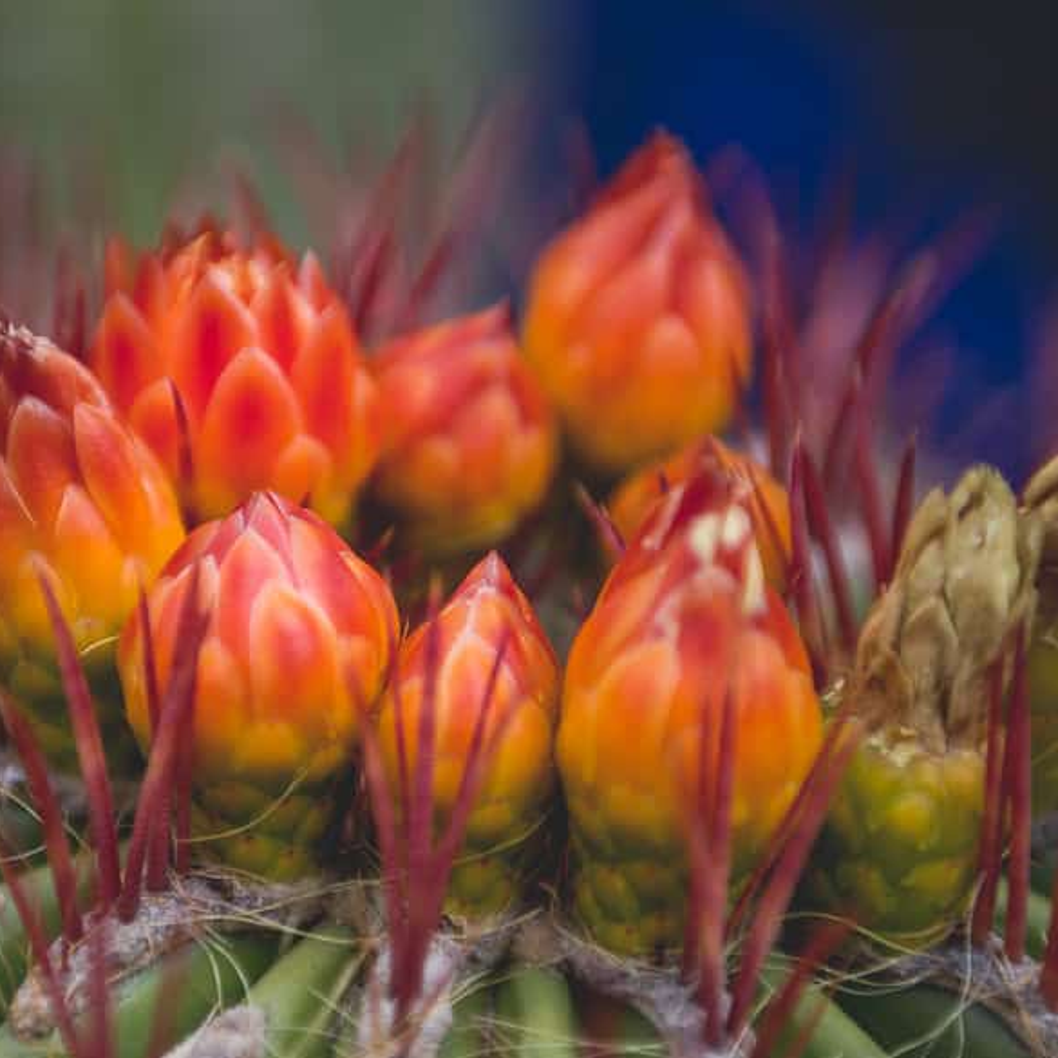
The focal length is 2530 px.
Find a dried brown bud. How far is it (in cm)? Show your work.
Location: (948, 614)
Opposite edges: (910, 731), (995, 474)
Apparent size = sqrt((995 - 910)^2 + (731 - 474)^2) = 271 px
Actual size: about 2.2 cm
Distance from the camera = focal length * actual size / apparent size = 2530 * 2.2 / 271 = 20.5 cm
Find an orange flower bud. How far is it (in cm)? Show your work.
Location: (675, 711)
Opposite edges: (628, 950), (724, 476)
Apparent size = sqrt((724 - 628)^2 + (950 - 476)^2) = 484 px
Actual size: about 3.9 cm
Distance from the camera = focal length * actual size / apparent size = 2530 * 3.9 / 484 = 20.4 cm
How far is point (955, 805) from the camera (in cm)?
20.9
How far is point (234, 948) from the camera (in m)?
0.213
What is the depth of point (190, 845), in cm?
21.5
